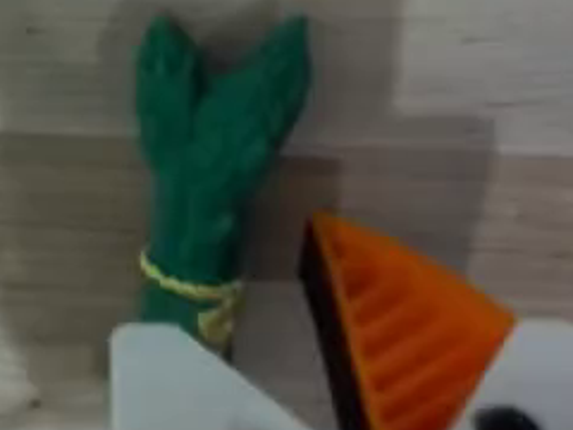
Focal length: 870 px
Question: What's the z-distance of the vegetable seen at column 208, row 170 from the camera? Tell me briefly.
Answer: Looking through the camera, the vegetable seen at column 208, row 170 is about 16.8 centimeters away.

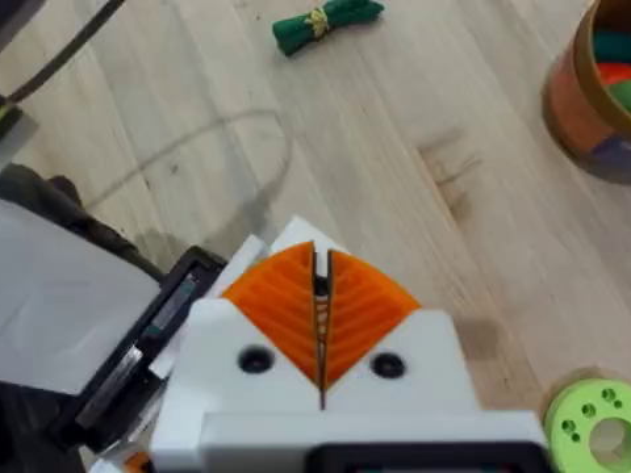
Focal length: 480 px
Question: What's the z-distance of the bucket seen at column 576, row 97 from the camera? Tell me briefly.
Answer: Looking through the camera, the bucket seen at column 576, row 97 is about 35.1 centimeters away.

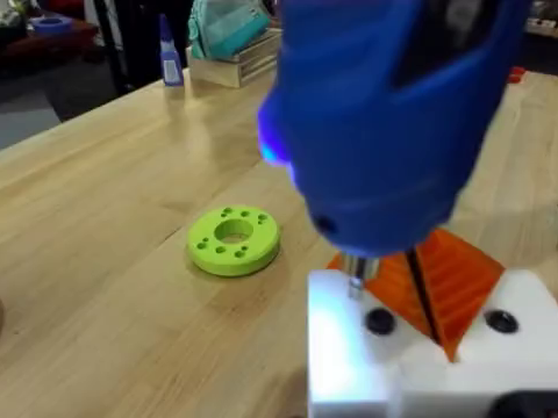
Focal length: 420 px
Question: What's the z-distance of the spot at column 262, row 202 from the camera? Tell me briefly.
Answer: Looking through the camera, the spot at column 262, row 202 is about 49.0 centimeters away.

